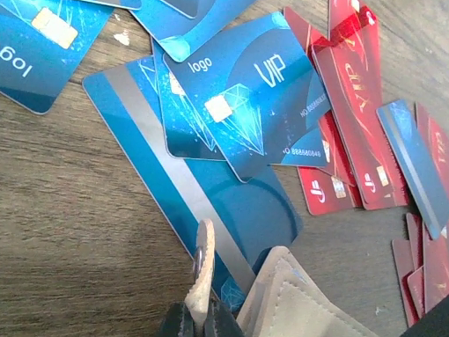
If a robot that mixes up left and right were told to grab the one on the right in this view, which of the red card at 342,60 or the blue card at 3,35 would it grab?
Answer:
The blue card
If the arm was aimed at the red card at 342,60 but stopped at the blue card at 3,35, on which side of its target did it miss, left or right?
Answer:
Left
